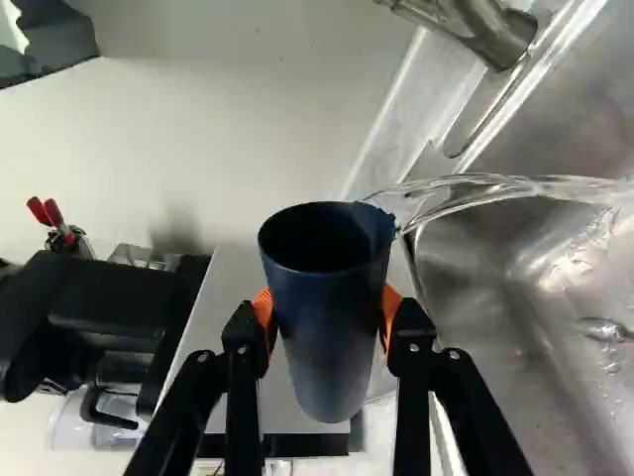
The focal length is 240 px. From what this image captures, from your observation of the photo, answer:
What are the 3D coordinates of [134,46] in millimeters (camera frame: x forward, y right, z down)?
(330, -277, -291)

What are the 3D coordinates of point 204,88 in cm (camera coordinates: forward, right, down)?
(37.4, -19.4, -25.3)

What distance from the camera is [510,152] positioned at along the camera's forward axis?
291 mm

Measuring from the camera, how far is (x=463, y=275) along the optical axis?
40.5 cm

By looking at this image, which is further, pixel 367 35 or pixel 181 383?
pixel 367 35

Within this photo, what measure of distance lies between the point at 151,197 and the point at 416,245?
565mm

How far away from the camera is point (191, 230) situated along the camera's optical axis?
1.972 feet

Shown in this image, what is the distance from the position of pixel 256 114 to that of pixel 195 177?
192mm

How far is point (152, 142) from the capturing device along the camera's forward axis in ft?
1.425

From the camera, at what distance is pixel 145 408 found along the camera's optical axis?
13.58 inches

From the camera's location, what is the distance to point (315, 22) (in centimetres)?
31.9

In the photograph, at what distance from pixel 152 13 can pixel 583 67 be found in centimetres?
51.7

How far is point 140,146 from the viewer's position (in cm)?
44.0

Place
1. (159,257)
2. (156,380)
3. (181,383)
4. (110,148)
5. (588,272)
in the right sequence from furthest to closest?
(159,257) > (110,148) > (156,380) > (588,272) > (181,383)

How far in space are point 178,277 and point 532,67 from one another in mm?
621

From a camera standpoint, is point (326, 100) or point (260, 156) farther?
point (260, 156)

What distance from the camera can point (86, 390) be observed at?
47.6 centimetres

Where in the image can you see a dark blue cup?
(329, 342)
